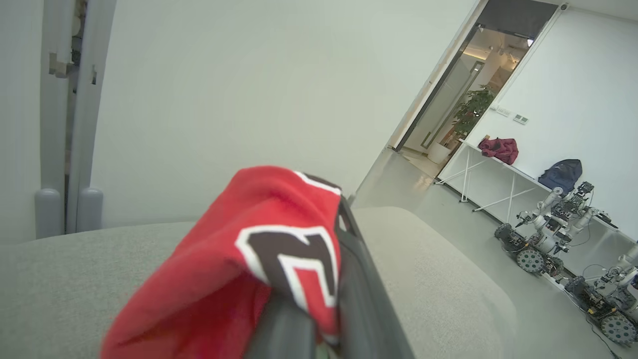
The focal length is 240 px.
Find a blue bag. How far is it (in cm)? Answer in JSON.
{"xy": [560, 174], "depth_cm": 254.3}
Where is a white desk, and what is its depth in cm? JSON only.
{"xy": [530, 178], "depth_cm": 277.8}
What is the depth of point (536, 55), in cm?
274.3
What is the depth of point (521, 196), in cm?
294.0
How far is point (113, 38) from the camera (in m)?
0.403
